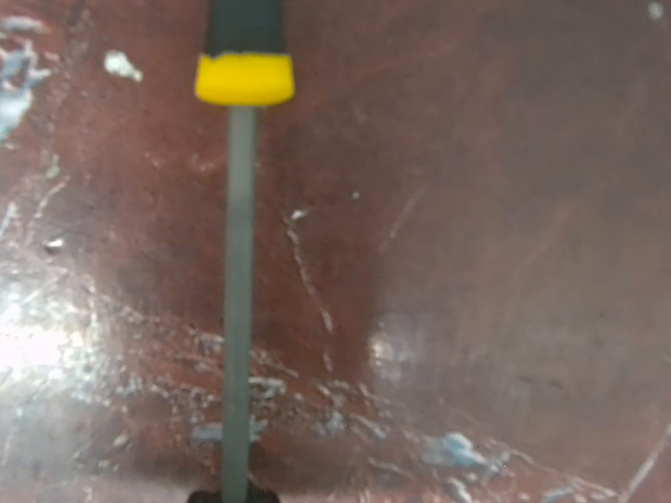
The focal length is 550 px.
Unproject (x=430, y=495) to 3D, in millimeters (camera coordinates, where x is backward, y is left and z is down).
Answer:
(-113, -16, 42)

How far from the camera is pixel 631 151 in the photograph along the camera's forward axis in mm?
95

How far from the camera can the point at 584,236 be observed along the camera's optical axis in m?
0.099

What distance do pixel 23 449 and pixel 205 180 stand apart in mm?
59

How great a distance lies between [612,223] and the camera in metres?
0.099

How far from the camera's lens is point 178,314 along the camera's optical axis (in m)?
0.091

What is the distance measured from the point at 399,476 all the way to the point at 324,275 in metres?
0.041

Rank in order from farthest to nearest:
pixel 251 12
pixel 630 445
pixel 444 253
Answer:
pixel 630 445
pixel 444 253
pixel 251 12

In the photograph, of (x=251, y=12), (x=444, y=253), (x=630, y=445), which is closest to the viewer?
(x=251, y=12)

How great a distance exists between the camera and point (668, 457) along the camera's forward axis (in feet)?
0.388

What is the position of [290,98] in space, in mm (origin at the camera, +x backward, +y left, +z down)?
(-82, 7, -22)

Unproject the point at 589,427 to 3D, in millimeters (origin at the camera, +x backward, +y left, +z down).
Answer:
(-113, -44, 29)

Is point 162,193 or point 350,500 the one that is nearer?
point 162,193

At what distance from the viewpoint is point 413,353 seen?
10.1 centimetres

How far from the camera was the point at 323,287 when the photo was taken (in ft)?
0.308

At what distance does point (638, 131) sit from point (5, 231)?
100 millimetres

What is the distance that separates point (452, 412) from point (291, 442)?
29 millimetres

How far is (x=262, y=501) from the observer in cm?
9.4

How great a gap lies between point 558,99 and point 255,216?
0.049 metres

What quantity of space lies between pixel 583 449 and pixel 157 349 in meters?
0.080

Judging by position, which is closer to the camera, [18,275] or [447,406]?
[18,275]

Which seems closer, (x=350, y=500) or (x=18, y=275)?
(x=18, y=275)

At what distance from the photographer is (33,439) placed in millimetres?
94
